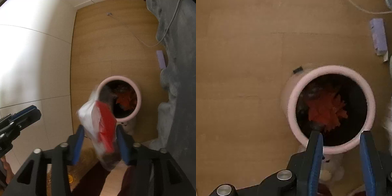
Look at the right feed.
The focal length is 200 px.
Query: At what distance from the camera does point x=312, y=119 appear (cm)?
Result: Estimated at 53.7 centimeters.
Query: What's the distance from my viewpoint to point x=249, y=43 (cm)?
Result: It's roughly 59.2 centimeters from the lens.
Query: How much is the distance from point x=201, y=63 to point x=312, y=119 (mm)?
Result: I get 387 millimeters.
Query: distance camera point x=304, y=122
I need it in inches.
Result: 21.4 inches.
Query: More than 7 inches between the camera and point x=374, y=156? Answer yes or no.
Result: No
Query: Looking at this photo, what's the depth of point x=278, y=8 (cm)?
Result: The depth is 59.1 centimeters.
